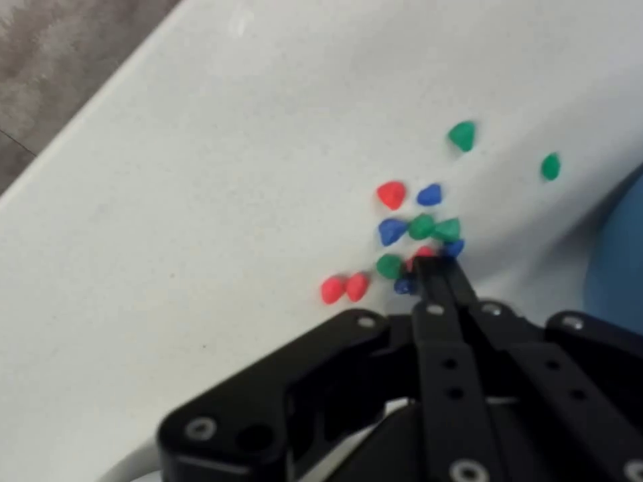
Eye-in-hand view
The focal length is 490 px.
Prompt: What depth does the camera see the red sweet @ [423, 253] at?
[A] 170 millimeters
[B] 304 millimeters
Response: [A]

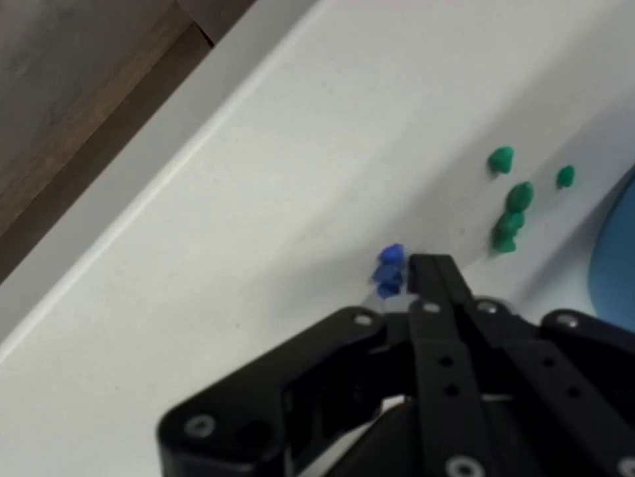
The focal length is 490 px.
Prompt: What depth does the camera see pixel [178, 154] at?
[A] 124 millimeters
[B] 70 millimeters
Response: [A]

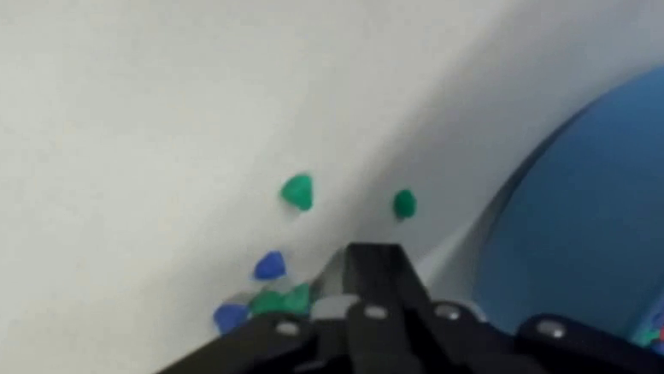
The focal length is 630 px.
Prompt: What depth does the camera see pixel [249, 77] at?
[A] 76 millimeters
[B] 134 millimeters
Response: [B]

